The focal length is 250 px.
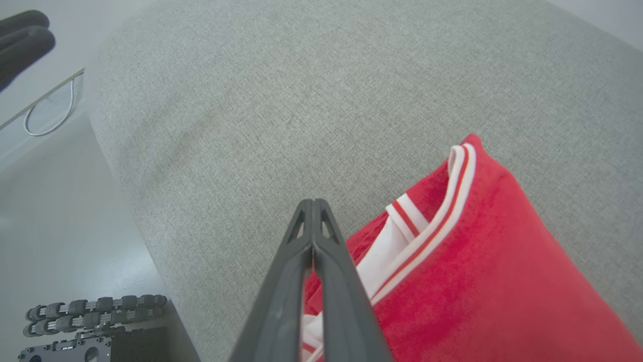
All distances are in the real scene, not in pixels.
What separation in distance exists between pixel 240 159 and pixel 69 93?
943 mm

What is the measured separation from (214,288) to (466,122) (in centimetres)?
21.5

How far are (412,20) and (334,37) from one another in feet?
0.238

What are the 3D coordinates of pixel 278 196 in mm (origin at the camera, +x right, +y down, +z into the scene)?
(-30, 11, 176)

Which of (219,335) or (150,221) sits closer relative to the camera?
(219,335)

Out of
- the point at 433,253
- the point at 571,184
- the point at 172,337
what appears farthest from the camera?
the point at 172,337

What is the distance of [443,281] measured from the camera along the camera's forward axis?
0.108 metres

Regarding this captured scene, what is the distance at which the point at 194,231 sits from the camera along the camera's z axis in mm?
191

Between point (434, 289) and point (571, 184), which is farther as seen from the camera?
point (571, 184)

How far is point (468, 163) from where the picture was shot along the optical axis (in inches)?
4.25

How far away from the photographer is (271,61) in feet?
0.732

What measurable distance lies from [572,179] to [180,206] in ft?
0.920

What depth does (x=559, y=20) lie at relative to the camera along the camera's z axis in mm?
211

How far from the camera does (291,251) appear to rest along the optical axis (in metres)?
0.074

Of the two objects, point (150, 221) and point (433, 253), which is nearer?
point (433, 253)

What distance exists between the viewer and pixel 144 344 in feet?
1.270

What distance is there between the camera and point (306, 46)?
0.728ft

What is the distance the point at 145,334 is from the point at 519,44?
24.31 inches

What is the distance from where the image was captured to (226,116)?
0.693 feet

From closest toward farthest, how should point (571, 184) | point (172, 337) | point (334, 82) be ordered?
point (571, 184) → point (334, 82) → point (172, 337)

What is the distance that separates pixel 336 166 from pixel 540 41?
0.207 meters

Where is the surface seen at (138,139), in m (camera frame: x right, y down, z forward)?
(-0.177, -0.041, 0.236)

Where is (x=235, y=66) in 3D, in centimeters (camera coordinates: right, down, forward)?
(-8.0, -10.9, 23.0)
